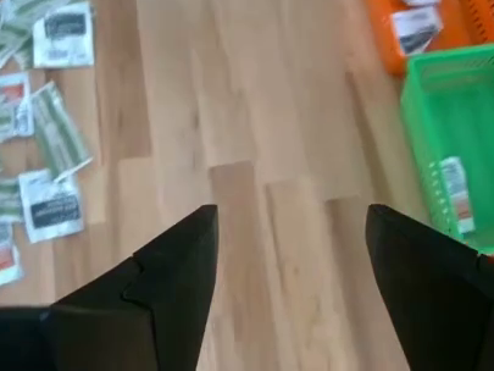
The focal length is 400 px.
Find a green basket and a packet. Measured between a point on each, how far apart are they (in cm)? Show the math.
Green basket: at (488, 115), depth ≈ 34.9 cm
Packet: at (49, 198), depth ≈ 31.9 cm
Difference across the image ≈ 38.0 cm
Depth difference = 34.9 - 31.9 = 3.0 cm
Total distance = √(difference across the image² + depth difference²) = √(38.0² + 3.0²) = 38.1 cm
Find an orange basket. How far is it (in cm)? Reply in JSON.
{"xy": [482, 12], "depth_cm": 35.0}
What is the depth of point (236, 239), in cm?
32.0
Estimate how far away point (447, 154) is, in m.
0.340
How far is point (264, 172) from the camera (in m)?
0.335
